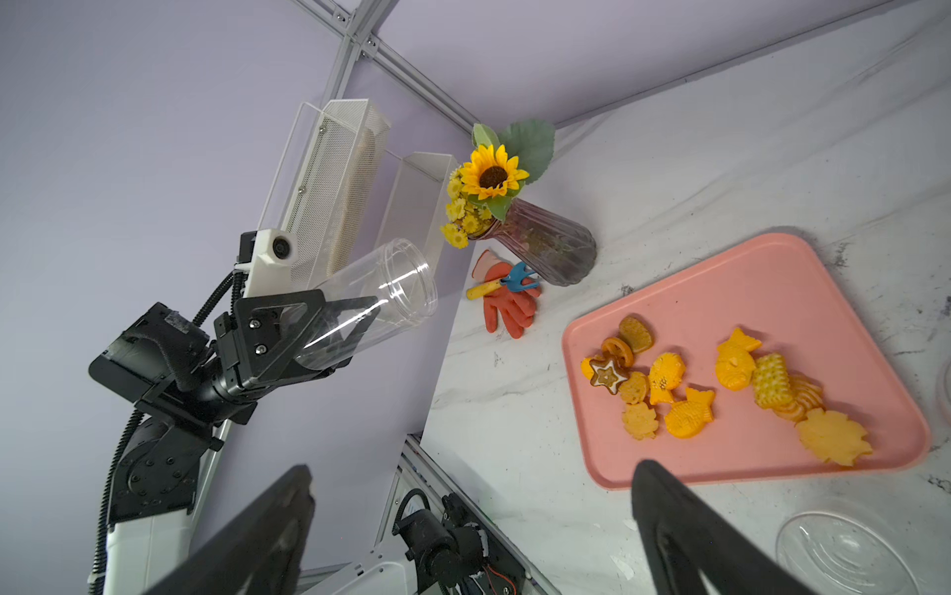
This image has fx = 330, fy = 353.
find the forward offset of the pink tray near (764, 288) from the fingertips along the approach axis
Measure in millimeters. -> Close to 266 millimeters.
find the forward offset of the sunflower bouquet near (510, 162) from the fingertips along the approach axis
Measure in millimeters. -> Close to 352 millimeters.
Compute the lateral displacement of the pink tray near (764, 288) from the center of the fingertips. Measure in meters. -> Something like 0.319 meters right.
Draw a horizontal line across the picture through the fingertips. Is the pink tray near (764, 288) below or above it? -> The pink tray near (764, 288) appears above the fingertips in the picture.
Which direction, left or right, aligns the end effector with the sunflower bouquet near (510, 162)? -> Looks like right.
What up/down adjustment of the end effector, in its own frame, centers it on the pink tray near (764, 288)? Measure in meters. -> It's 0.073 meters down.
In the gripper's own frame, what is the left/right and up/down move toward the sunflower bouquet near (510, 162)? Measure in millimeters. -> You'd move 44 millimeters right and 38 millimeters up.
